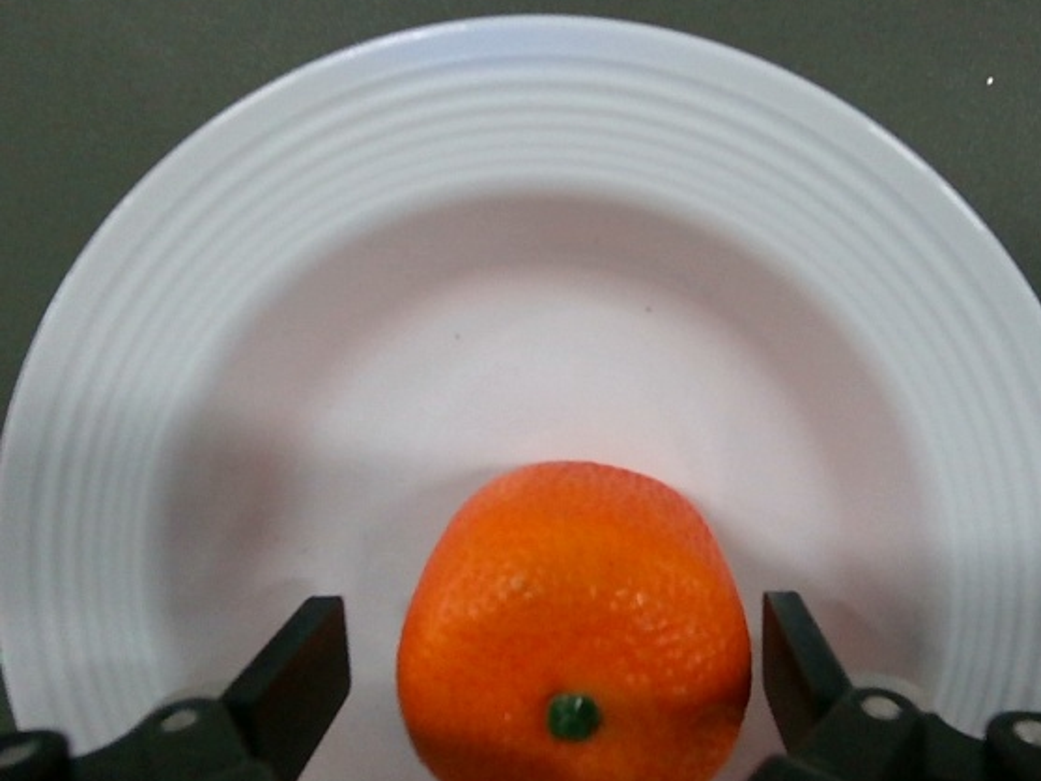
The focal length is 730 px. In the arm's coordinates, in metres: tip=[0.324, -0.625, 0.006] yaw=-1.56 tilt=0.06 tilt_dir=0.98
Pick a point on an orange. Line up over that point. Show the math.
Orange: at (574, 643)
Going straight down, the gripper lands at: (558, 642)
Error right in the picture ≈ 0.008 m
Error up in the picture ≈ 0.019 m
Picture right, in the arm's axes = (cos(yaw), sin(yaw)) = (cos(-1.56), sin(-1.56)) = (0.011, -1.000)
Picture up, in the arm's axes = (-sin(yaw), cos(yaw)) = (1.000, 0.011)
Move = error right × picture right + error up × picture up = 0.008 × (0.011, -1.000) + 0.019 × (1.000, 0.011) = (0.019, -0.008) m
Target = tip + move = (0.324, -0.625) + (0.019, -0.008) = (0.343, -0.633) m
Distance to move = √(0.019² + (-0.008)²) = 0.021 m
Lined up to begin with (within 0.02 m)? 0.021 ≥ 0.02, so no
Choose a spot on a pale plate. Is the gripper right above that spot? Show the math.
Pale plate: at (563, 99)
Going straight down, the gripper lands at: (558, 642)
Error right in the picture ≈ 0.005 m
Error up in the picture ≈ 0.116 m
Picture right, in the arm's axes = (cos(yaw), sin(yaw)) = (cos(-1.56), sin(-1.56)) = (0.011, -1.000)
Picture up, in the arm's axes = (-sin(yaw), cos(yaw)) = (1.000, 0.011)
Move = error right × picture right + error up × picture up = 0.005 × (0.011, -1.000) + 0.116 × (1.000, 0.011) = (0.116, -0.004) m
Target = tip + move = (0.324, -0.625) + (0.116, -0.004) = (0.440, -0.629) m
Distance to move = √(0.116² + (-0.004)²) = 0.116 m
Lined up (within 0.02 m)? 0.116 ≥ 0.02, so no
